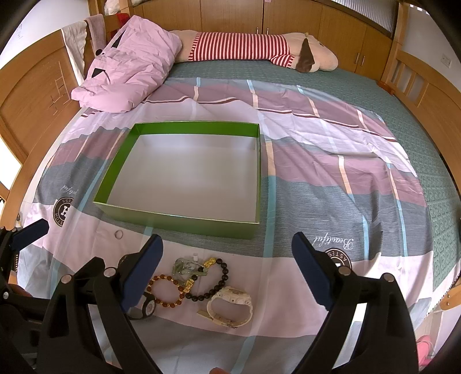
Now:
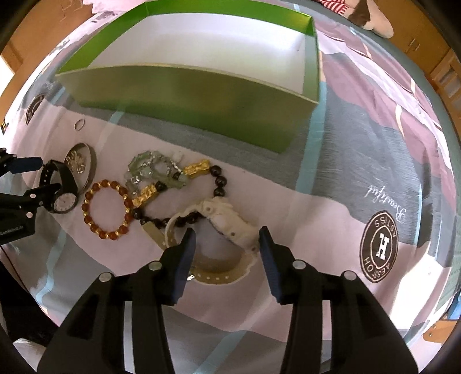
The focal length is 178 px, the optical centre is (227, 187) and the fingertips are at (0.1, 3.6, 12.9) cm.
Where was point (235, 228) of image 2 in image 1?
[233, 298]
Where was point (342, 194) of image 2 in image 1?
[291, 251]
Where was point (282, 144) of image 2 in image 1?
[251, 235]
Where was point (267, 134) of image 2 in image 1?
[240, 234]
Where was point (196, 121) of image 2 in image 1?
[201, 233]
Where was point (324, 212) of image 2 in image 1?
[281, 265]
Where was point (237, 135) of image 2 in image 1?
[225, 237]
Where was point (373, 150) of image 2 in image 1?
[316, 210]
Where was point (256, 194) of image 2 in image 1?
[242, 265]
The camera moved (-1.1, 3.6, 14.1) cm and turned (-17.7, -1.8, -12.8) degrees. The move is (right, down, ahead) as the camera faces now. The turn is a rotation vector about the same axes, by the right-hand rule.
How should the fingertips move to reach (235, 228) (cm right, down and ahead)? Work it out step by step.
Match in image 1: (233, 298)
Lens distortion: too large to triangulate
Depth ≈ 10.9 cm
Right of the camera = (x − centre x) × depth / focal length = (235 − 227) × 10.9 / 178 = 0.5 cm
Down from the camera = (y − centre y) × depth / focal length = (228 − 187) × 10.9 / 178 = 2.5 cm
From the fingertips = (right, down, depth) − fingertips = (0.5, 2.5, 10.9) − (0.1, 3.6, 12.9) = (0.4, -1.1, -2.0) cm
Is that point where the fingertips would close? maybe
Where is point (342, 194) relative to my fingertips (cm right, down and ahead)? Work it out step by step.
Match in image 1: (291, 251)
Lens distortion: too large to triangulate
Depth ≈ 14.1 cm
Right of the camera ≈ 10.7 cm
Down from the camera ≈ 0.7 cm
From the fingertips = (right, down, depth) − fingertips = (10.7, 0.7, 14.1) − (0.1, 3.6, 12.9) = (10.6, -2.9, 1.2) cm
Is that point where the fingertips would close? no
